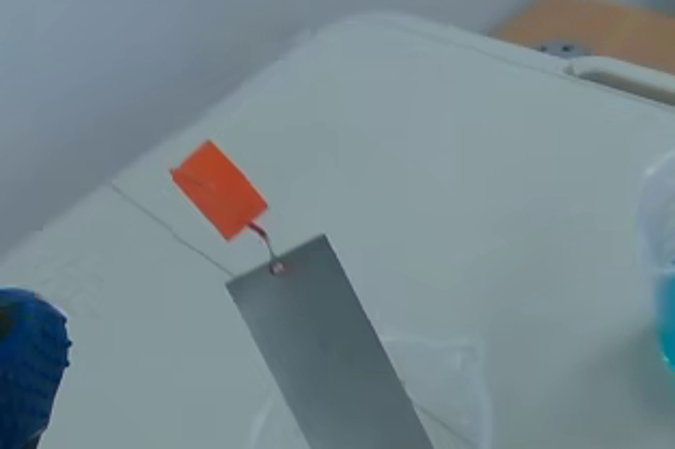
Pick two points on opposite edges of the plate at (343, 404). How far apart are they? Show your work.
Physical size ~ 4.4 cm
Opposite edges: (293, 418), (391, 367)
Size in pixels = sqrt((391 - 293)**2 + (418 - 367)**2) = 110 px
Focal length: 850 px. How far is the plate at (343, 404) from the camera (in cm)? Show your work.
Distance from the camera = focal length * physical size / size in pixels = 850 * 4.4 / 110 = 34.0 cm
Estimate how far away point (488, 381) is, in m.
0.421
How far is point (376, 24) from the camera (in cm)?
69.5
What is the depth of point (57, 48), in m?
0.693
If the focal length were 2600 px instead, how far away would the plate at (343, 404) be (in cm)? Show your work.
Distance from the camera = focal length * physical size / size in pixels = 2600 * 4.4 / 110 = 104.0 cm
